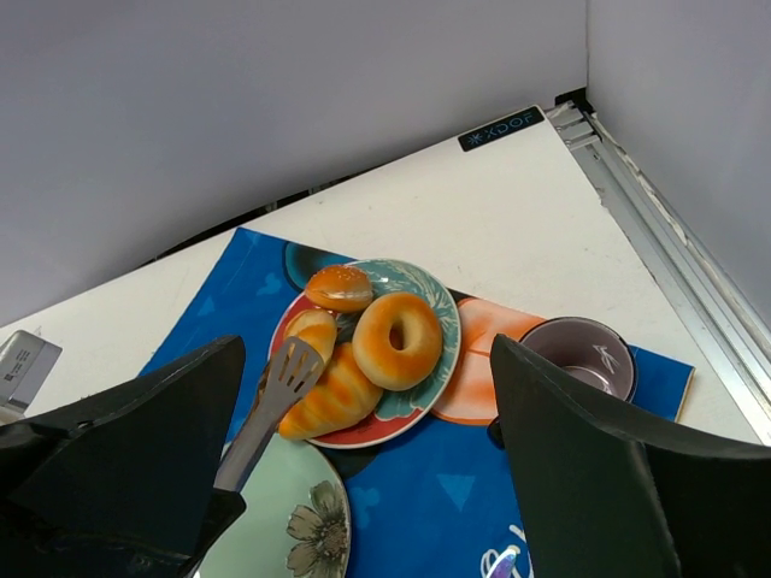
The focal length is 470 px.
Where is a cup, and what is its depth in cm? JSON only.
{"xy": [584, 352], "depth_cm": 37.8}
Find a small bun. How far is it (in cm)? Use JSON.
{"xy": [340, 290], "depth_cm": 47.7}
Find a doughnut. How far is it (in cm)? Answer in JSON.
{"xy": [404, 341], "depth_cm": 44.2}
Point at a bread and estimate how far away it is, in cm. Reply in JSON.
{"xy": [335, 395], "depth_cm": 43.2}
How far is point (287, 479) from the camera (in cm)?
46.5
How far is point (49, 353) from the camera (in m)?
0.258
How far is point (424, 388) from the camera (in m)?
0.451
